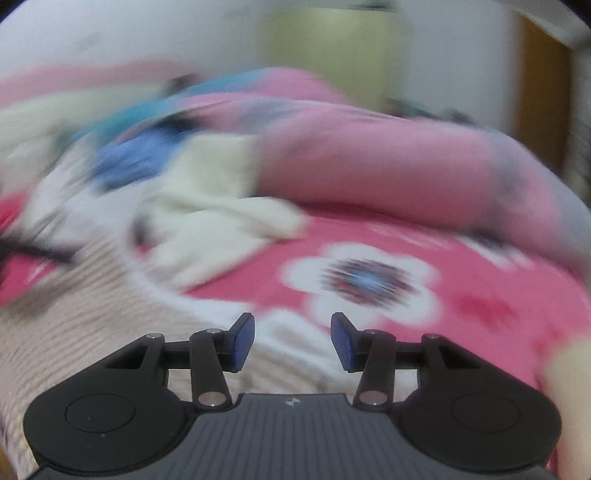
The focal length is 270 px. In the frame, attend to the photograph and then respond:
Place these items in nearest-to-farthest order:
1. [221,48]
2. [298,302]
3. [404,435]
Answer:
[404,435] < [298,302] < [221,48]

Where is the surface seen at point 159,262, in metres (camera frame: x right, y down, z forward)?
(-0.181, 0.011, 0.344)

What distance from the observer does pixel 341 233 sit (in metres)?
0.515

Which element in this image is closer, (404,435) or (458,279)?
(404,435)

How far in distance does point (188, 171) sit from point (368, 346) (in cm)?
51.8

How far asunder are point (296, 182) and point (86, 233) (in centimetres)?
45.8

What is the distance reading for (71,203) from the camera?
0.425 meters

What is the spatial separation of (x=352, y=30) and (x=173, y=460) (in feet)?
7.625

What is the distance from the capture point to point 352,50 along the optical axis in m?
1.616

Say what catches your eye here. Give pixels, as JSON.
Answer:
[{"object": "knit garment", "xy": [92, 314]}]

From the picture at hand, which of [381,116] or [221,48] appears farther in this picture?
[221,48]

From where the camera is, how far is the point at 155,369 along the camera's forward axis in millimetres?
65

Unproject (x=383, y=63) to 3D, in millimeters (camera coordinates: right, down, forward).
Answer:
(662, -1392, 1589)

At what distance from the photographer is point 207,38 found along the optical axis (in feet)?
4.607

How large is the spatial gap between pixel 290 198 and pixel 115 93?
1.163 meters

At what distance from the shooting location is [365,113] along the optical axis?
0.559 metres

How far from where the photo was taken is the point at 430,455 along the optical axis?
36 mm

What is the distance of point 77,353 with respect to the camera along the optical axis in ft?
0.673
